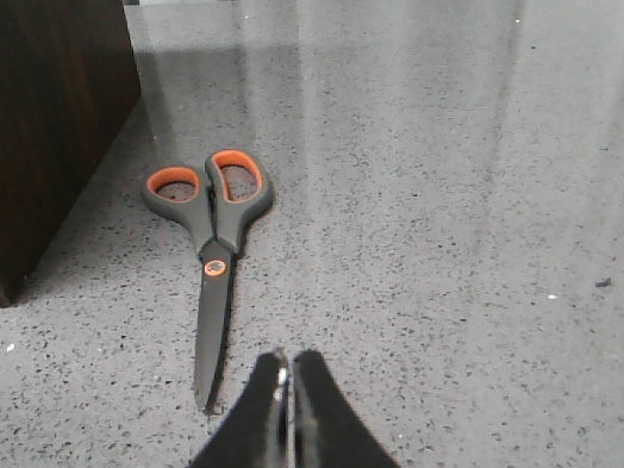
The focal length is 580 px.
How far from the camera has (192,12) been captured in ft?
2.182

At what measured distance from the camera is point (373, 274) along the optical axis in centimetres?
30.0

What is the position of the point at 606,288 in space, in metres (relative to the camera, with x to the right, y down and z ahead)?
(0.141, 0.026, 0.286)

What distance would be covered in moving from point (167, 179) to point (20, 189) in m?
0.093

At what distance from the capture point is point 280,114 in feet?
1.478

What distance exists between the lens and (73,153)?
354 millimetres

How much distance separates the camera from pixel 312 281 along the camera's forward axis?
296 millimetres

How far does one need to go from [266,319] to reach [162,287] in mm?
60

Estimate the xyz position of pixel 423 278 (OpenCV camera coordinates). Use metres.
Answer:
(0.056, 0.022, 0.296)

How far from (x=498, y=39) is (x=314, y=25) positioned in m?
0.184

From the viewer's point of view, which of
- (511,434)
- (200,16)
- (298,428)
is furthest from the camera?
(200,16)

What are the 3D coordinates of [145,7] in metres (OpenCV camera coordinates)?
(-0.196, -0.266, 0.685)

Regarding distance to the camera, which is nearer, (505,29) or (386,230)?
(386,230)

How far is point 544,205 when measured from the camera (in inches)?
13.46

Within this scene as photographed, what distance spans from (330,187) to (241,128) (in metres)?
0.106

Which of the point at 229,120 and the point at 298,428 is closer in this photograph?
the point at 298,428

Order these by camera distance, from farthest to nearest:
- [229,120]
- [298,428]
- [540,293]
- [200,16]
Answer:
[200,16]
[229,120]
[540,293]
[298,428]

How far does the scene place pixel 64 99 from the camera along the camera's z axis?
1.122 ft

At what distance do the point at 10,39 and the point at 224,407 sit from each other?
207 mm

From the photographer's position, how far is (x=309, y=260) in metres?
0.310

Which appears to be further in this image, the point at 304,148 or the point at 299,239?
the point at 304,148

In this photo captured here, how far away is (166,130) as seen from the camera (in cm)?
43.4

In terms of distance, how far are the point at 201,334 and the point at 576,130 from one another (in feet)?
0.982
